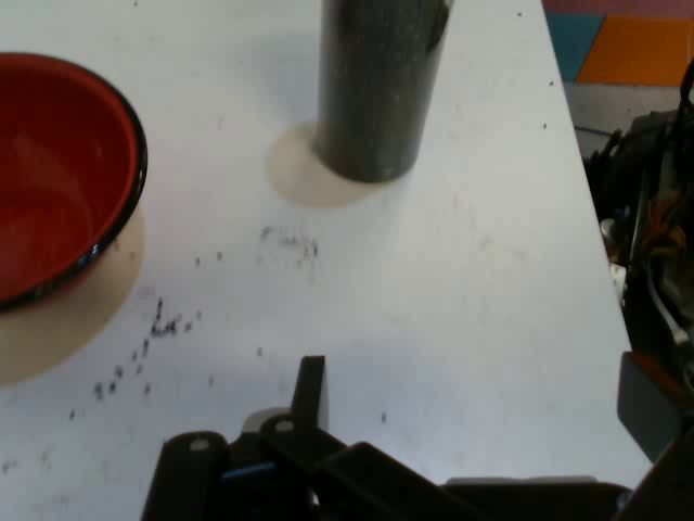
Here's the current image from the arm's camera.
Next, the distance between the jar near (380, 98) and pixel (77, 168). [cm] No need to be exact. 18
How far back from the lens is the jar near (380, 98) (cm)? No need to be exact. 34
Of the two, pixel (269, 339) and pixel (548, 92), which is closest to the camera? pixel (269, 339)
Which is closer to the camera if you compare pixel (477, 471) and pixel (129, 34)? pixel (477, 471)
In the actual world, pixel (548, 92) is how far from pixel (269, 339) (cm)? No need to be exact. 25
